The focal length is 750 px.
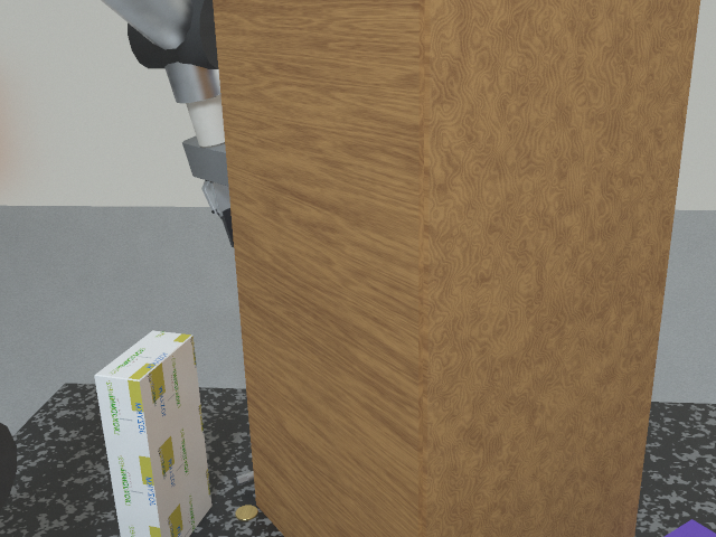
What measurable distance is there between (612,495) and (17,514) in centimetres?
52.6

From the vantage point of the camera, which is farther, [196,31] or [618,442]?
[196,31]

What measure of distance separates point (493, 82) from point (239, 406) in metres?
0.575

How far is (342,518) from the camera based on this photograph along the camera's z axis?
0.549 metres

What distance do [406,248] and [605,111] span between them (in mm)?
155

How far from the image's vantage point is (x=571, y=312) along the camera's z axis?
486mm

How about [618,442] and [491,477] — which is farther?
[618,442]

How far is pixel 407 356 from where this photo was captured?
17.01 inches

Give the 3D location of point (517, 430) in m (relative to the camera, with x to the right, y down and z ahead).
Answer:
(0.104, 0.106, 0.488)

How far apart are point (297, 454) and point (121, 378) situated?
0.484 ft

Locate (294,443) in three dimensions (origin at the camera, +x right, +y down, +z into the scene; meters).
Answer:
(-0.050, 0.138, 0.593)

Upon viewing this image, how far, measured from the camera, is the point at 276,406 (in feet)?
1.990

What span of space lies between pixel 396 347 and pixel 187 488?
30.3 centimetres

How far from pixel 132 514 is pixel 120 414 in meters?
0.093

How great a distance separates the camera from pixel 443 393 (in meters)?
0.438

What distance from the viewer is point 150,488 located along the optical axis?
595 mm

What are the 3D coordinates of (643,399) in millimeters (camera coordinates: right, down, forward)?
(218, 100, 567)

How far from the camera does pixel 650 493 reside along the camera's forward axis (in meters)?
0.694

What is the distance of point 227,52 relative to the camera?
1.782ft

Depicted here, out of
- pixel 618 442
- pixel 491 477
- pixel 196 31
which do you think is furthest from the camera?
pixel 196 31

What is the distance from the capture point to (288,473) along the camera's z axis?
0.617 metres

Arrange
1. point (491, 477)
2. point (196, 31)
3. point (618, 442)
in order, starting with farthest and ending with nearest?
1. point (196, 31)
2. point (618, 442)
3. point (491, 477)
